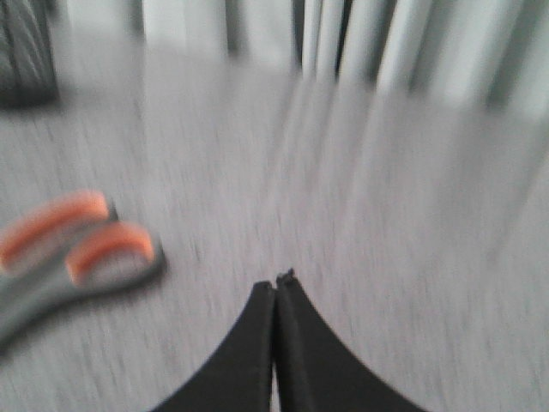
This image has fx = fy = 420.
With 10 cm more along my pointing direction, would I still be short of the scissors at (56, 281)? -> No
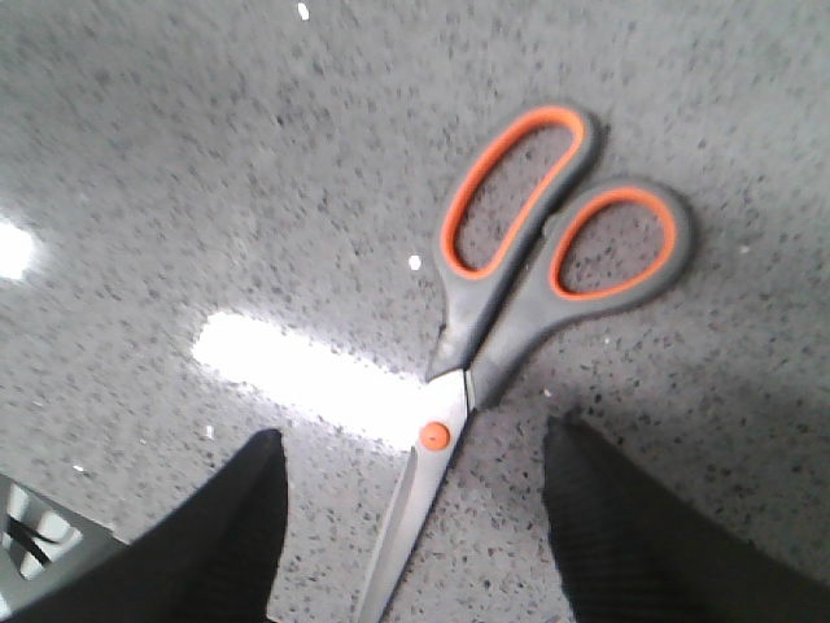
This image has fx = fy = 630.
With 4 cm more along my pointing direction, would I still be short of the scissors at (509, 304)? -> Yes
